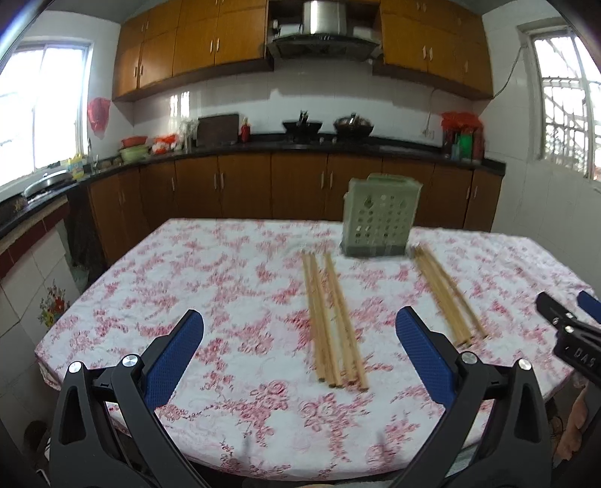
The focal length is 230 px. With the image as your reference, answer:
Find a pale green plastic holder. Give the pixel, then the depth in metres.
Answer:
(379, 222), 0.394 metres

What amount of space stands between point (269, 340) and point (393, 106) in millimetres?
2205

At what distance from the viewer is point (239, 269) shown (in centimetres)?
38.0

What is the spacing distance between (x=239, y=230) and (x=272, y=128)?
1.70m

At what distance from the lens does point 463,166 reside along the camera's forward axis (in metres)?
1.39

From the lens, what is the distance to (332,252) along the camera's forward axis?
17.34 inches

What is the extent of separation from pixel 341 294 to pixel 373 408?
173mm

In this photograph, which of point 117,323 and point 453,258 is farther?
point 453,258

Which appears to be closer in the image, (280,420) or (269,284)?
(280,420)

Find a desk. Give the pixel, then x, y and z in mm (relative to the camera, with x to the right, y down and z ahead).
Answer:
(210, 293), at (-131, 73, 320)

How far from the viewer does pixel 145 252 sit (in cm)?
41.8

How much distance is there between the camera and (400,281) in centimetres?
35.1

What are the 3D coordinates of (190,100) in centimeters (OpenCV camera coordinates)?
(-108.1, -142.4, 178.6)

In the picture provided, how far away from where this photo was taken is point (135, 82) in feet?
4.38

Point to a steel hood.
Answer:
(322, 22)

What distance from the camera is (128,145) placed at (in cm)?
166.3

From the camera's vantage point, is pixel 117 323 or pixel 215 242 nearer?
pixel 117 323

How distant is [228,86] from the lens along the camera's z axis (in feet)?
5.68

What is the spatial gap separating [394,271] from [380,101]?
197.3 centimetres

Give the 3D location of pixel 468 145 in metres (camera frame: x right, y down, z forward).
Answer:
(1.558, -0.911, 1.571)
